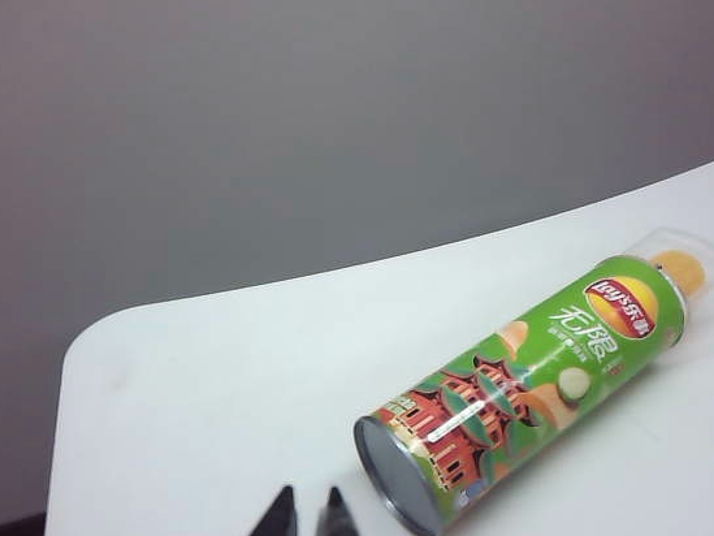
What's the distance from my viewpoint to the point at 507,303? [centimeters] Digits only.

44.1

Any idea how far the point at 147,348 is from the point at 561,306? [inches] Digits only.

11.5

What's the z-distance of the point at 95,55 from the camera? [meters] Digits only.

0.671

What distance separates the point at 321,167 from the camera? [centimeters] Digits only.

82.8

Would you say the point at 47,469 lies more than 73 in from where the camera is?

No.

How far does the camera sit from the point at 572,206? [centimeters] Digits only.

101.0

